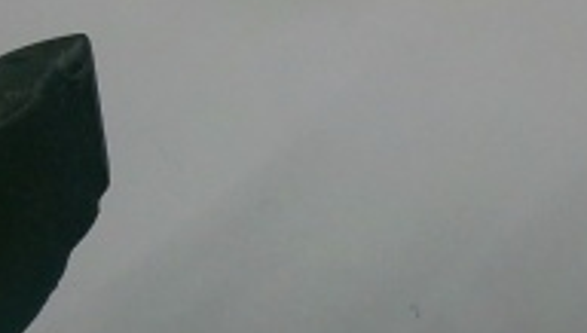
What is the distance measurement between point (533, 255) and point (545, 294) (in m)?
0.011

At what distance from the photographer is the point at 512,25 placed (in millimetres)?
216

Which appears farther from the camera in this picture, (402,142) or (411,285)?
(402,142)

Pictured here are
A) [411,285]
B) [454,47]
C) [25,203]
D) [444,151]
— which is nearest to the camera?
[25,203]

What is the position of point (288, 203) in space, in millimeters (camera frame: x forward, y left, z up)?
(185, 1, -10)

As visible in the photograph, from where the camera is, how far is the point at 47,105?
8.2 centimetres

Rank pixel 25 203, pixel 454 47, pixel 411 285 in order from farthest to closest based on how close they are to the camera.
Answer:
pixel 454 47, pixel 411 285, pixel 25 203

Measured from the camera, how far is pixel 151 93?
0.221m

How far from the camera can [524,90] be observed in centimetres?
19.7

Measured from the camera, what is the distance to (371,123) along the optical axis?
19.9 centimetres

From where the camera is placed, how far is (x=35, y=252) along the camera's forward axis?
0.082 m

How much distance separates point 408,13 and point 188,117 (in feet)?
0.276

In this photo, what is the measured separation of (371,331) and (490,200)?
1.90 inches

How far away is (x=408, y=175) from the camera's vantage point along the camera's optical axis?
0.605 feet

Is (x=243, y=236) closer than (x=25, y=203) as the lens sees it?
No

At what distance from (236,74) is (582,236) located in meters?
0.118

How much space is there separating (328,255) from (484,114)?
2.54 inches

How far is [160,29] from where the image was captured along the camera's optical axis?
0.792ft

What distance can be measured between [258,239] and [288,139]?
0.114ft

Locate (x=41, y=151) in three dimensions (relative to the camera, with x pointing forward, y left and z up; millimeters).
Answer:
(82, 30, 2)

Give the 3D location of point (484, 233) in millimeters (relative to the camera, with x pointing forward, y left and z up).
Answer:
(170, -49, -17)

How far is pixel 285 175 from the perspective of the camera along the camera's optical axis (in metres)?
0.191

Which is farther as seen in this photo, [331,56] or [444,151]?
[331,56]
